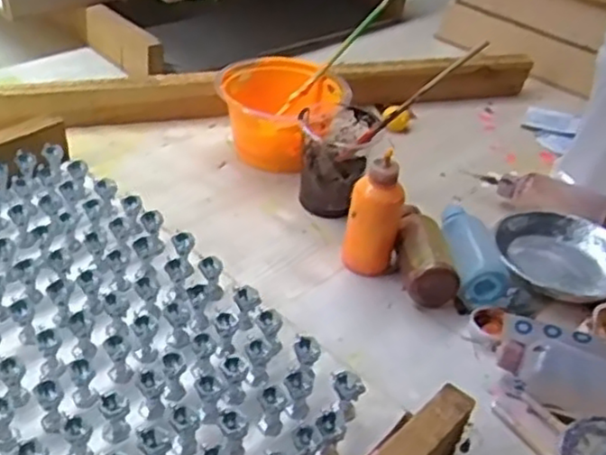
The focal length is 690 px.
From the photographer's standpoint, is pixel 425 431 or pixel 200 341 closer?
pixel 425 431

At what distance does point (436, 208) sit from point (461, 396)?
25.8cm

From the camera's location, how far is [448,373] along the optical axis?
1.455 feet

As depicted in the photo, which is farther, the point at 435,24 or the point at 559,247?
the point at 435,24

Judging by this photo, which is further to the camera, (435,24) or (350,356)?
(435,24)

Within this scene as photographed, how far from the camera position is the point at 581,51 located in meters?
0.814

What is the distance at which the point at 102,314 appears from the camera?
0.416 m

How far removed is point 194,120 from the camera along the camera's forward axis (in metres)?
0.670

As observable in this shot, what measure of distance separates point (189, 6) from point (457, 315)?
0.577m

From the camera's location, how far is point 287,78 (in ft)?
2.103

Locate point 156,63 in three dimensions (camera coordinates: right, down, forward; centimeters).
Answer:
(-14.8, -16.6, 68.7)

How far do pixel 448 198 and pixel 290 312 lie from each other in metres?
0.212

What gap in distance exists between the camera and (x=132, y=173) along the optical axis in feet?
1.927

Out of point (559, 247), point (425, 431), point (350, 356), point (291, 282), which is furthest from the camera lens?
point (559, 247)

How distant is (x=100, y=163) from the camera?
58.7 cm

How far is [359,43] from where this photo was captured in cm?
104.1

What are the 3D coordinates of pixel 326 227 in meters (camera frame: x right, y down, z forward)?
(0.019, 0.000, 0.550)

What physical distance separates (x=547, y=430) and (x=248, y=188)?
0.992ft

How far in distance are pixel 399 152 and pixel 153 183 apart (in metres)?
0.244

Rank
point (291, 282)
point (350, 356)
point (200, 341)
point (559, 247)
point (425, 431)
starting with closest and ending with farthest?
point (425, 431), point (200, 341), point (350, 356), point (291, 282), point (559, 247)

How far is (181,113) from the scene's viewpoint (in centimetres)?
66.0

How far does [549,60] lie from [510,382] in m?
0.541

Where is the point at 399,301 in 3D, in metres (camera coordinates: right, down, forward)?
(0.068, 0.053, 0.495)
